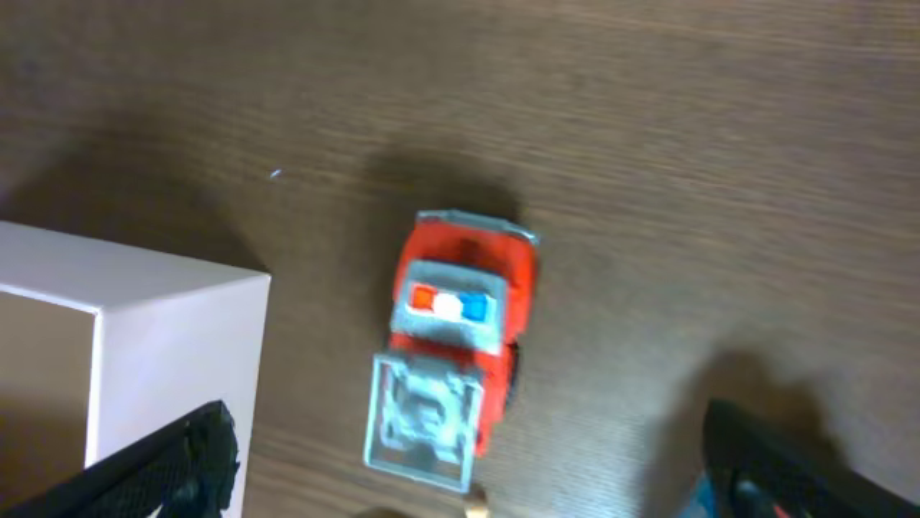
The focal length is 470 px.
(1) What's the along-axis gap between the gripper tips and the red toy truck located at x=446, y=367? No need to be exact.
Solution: Roughly 59 millimetres ahead of the tips.
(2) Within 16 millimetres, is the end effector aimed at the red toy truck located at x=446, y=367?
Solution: No
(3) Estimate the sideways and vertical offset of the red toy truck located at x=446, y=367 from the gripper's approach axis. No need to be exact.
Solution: Move 4 millimetres left and 30 millimetres down.
